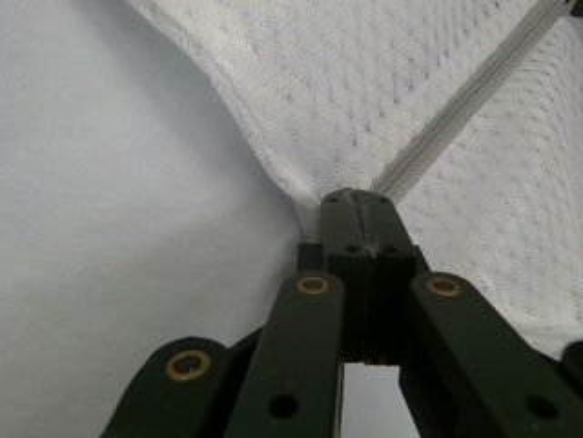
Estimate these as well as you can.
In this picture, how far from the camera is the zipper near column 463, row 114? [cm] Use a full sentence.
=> Seen from the camera, the zipper near column 463, row 114 lies at a depth of 15.0 centimeters.
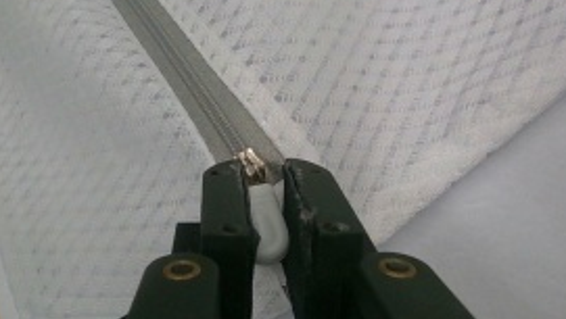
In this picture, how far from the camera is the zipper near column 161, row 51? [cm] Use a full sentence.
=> Seen from the camera, the zipper near column 161, row 51 lies at a depth of 17.1 centimeters.
